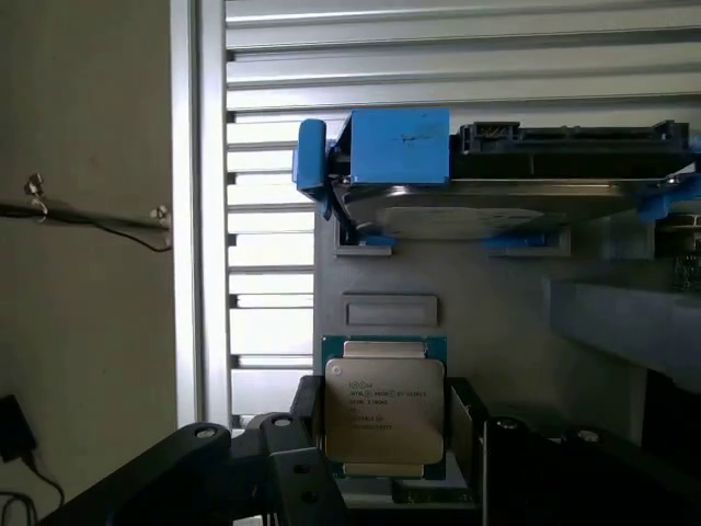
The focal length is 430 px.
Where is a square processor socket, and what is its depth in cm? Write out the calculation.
Pixel: (383, 402)
Edge pixels: (383, 462), (385, 358)
Apparent size = sqrt((385 - 383)**2 + (462 - 358)**2) = 104 px
Physical size ~ 3.2 cm
Depth = focal length * physical size / apparent size = 430 * 3.2 / 104 = 13.2 cm
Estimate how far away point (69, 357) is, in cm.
115.2
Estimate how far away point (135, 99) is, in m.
1.118
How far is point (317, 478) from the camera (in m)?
0.078
